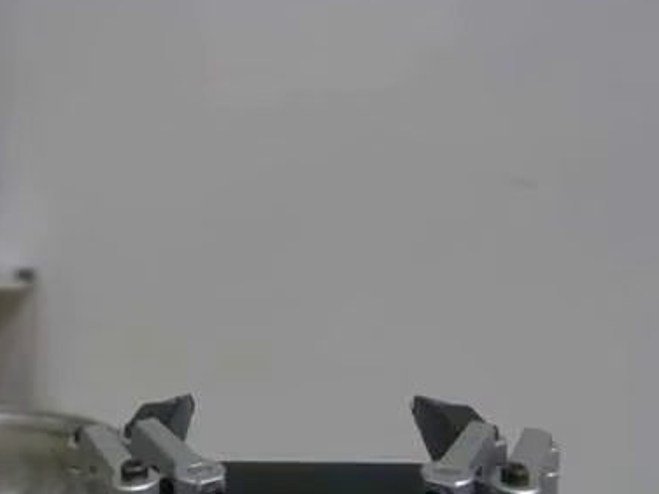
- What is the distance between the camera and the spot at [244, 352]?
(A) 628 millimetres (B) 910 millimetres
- (A)
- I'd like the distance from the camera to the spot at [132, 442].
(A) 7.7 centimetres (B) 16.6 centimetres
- (B)
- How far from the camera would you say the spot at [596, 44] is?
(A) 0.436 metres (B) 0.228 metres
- (A)
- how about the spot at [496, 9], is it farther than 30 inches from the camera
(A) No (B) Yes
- (A)
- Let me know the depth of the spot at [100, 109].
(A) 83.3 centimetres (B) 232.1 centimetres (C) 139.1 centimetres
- (A)
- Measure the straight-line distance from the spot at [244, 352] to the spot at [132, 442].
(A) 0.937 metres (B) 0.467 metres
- (B)
